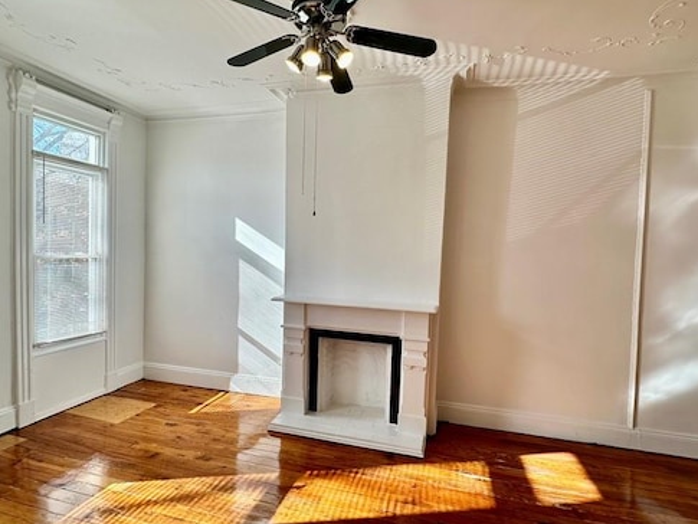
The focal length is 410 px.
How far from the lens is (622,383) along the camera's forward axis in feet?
9.86

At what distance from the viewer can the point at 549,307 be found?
10.3 feet

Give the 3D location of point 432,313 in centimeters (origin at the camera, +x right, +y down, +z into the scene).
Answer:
(62, 37, 296)

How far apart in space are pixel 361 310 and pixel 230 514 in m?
1.56

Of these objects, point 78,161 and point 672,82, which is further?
point 78,161

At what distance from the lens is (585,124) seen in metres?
3.00

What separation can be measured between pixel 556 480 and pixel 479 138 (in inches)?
97.7

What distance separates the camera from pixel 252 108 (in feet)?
12.5

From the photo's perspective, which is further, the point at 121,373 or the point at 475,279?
the point at 121,373

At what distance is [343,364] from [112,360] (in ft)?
7.40

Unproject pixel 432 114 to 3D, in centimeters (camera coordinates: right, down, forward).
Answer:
(63, -110, 302)

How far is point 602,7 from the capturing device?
2090 mm

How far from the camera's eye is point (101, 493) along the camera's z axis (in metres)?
2.35

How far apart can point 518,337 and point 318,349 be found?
5.28ft

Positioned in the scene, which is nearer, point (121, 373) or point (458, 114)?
point (458, 114)

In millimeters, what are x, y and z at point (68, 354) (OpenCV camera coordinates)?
(-2383, 790, 3504)

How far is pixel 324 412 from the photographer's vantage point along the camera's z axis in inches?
132

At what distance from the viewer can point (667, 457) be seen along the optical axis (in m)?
2.89

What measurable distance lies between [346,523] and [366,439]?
0.85 m

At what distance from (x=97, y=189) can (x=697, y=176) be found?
4.86 m

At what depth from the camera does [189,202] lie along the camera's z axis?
13.4 feet
